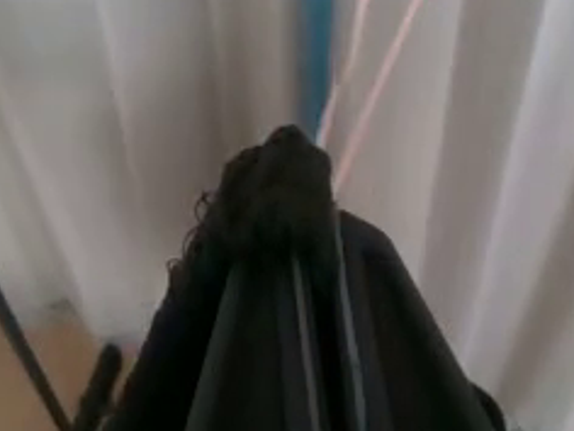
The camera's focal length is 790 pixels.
Operator: Along the viewing direction, how far away is point column 69, row 388?
Robot: 57.4 inches
Operator: Please estimate how far point column 565, row 237 lies from point column 560, row 84.
Robot: 10.7 inches
Operator: how far away is point column 565, row 237 from the camera in this shot
Robot: 38.1 inches
